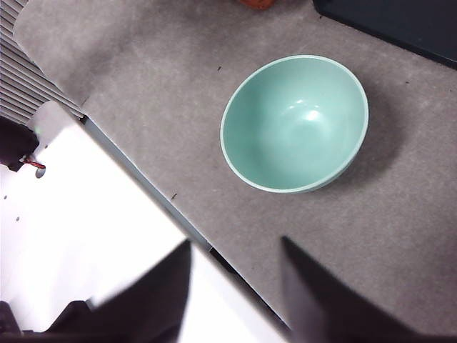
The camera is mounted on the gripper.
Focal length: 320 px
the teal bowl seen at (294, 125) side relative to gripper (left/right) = right
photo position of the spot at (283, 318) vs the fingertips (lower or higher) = lower
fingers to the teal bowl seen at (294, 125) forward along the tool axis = 201mm
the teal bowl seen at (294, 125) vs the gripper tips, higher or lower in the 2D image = higher
